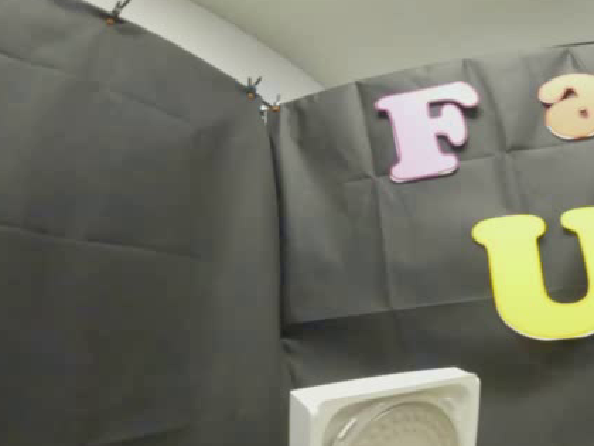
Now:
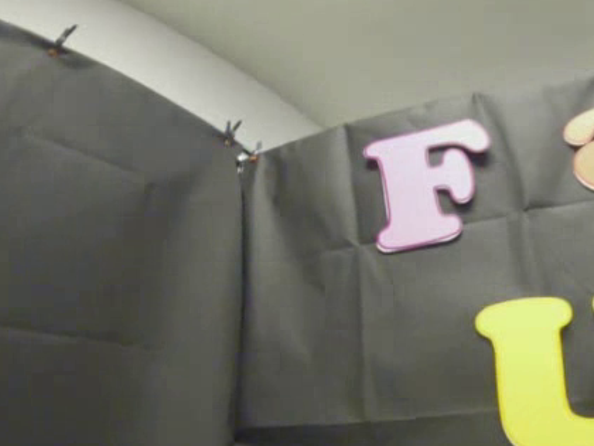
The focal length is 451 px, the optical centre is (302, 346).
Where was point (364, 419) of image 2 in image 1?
[388, 312]
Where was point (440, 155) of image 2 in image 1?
[439, 108]
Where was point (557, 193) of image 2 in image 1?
[533, 139]
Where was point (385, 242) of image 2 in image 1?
[397, 175]
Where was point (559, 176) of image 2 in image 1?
[534, 126]
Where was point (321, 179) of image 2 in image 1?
[340, 125]
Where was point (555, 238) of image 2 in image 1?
[531, 172]
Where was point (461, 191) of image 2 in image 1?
[457, 137]
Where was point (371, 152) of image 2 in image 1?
[381, 105]
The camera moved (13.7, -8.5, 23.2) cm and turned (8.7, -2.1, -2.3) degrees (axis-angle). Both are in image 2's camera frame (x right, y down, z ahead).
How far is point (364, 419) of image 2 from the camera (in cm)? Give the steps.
Same point in image 1: (388, 312)
Lens distortion: too large to triangulate
Estimated depth ~ 88.9 cm
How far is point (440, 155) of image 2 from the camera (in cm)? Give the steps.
Same point in image 1: (439, 108)
Lens distortion: too large to triangulate
Estimated depth ~ 98.7 cm
